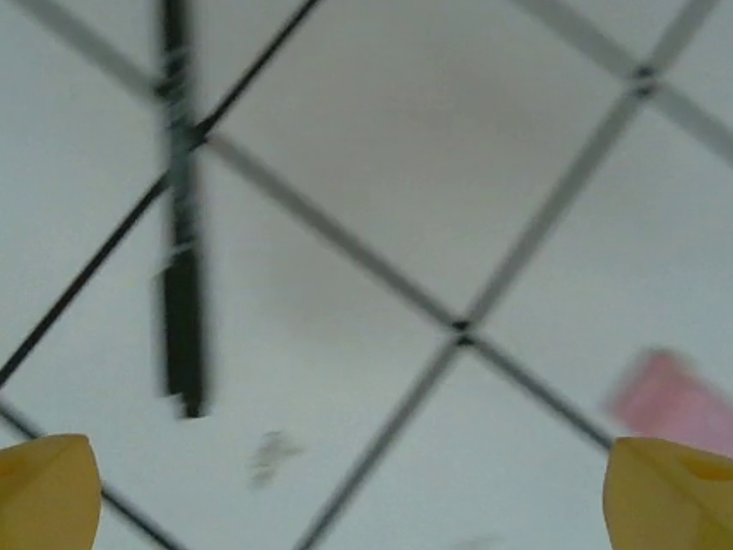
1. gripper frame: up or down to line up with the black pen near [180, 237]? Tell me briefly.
Move the gripper down.
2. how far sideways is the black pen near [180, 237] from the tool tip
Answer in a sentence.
I need to move sideways to line up with the black pen near [180, 237], and the move is 4.9 cm to the left.
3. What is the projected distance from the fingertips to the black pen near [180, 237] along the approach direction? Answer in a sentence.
To be level with the black pen near [180, 237], the gripper must still advance 11.0 cm.
